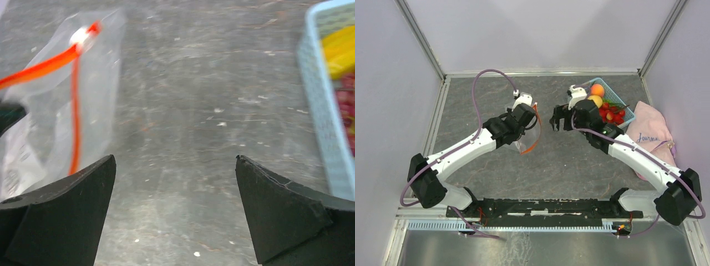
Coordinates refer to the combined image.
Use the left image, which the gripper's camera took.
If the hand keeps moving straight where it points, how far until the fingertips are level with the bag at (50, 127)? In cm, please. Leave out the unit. 19.9
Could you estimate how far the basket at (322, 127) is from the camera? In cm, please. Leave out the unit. 28.3
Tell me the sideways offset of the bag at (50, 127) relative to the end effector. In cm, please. left 25.1
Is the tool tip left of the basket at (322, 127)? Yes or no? yes
